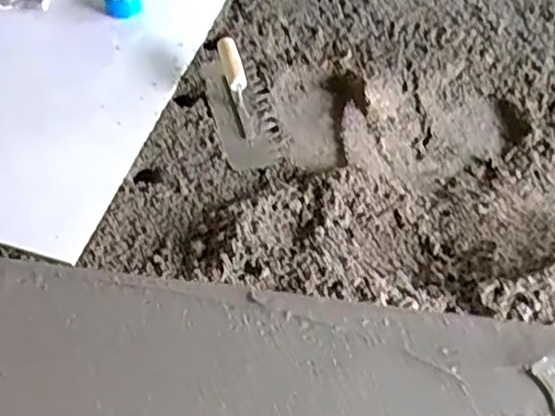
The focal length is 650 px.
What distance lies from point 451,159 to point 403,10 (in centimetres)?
36.3

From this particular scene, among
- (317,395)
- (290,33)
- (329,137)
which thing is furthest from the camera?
(290,33)

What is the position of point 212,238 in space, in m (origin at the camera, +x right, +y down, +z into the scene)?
(-0.098, 0.046, 0.978)

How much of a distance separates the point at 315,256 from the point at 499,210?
383 millimetres

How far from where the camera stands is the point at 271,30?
1.363 m

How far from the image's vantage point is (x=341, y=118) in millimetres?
1222

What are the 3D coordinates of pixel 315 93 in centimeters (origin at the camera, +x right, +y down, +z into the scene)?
(7.4, -22.3, 127.0)

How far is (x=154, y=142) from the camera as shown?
1.117 meters

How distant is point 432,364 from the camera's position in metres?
0.587

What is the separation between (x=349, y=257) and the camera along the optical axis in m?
0.980

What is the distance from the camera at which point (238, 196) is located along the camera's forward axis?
3.447 ft

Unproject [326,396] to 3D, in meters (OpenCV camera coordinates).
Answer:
(0.042, 0.166, 0.574)

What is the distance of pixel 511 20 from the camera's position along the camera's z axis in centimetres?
136.4

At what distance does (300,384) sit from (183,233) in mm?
462

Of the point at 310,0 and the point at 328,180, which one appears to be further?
the point at 310,0

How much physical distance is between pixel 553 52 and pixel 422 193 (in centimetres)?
43.1

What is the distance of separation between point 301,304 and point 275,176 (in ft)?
1.586

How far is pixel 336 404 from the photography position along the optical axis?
568 mm

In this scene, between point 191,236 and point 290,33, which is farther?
point 290,33

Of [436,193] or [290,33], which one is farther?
[290,33]

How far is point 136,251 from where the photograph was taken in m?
0.985

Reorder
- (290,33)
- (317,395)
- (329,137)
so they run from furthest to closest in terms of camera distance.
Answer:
(290,33), (329,137), (317,395)

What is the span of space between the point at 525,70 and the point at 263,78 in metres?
0.510
